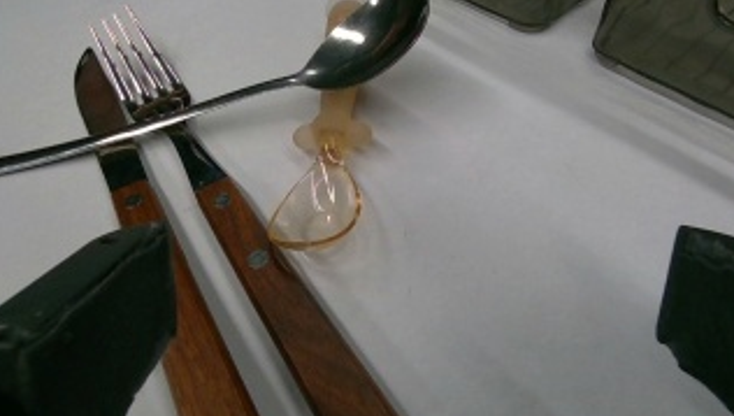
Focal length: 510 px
Depth reading at the wood-handled fork at x=224, y=194? A rough figure will do. Use a full sentence.
From the look of it, the wood-handled fork at x=224, y=194 is 16 cm from the camera.
Depth reading at the metal spoon at x=361, y=40? A rough figure will do. Use a full sentence.
From the look of it, the metal spoon at x=361, y=40 is 17 cm from the camera.
Depth reading at pixel x=560, y=254? A rough figure will do. Use a full sentence.
From the look of it, pixel x=560, y=254 is 15 cm from the camera.
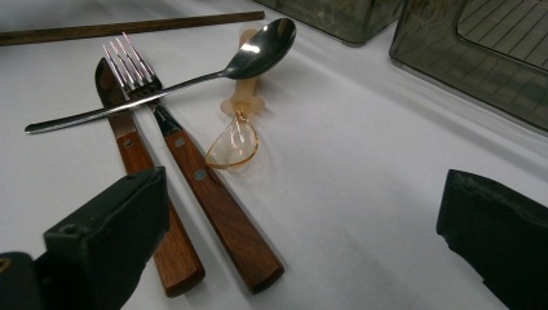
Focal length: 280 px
Depth reading at pixel x=327, y=36? A rough figure will do. Use a full sentence.
From the look of it, pixel x=327, y=36 is 22 cm from the camera.
Depth reading at pixel x=124, y=153? A rough figure will do. Use a full sentence.
From the look of it, pixel x=124, y=153 is 15 cm from the camera.
Depth reading at pixel x=322, y=14? A rough figure will do. Use a full sentence.
From the look of it, pixel x=322, y=14 is 21 cm from the camera.
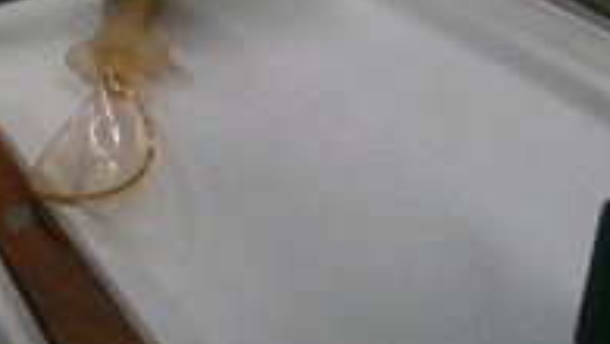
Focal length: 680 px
Depth reading at the small amber plastic spoon at x=104, y=142? A rough figure will do. Use a full sentence.
From the look of it, the small amber plastic spoon at x=104, y=142 is 16 cm from the camera.
Depth reading at pixel x=292, y=270? A rough figure will do. Use a full sentence.
From the look of it, pixel x=292, y=270 is 14 cm from the camera.
Depth reading at pixel x=348, y=32? A rough figure will do. Use a full sentence.
From the look of it, pixel x=348, y=32 is 19 cm from the camera.
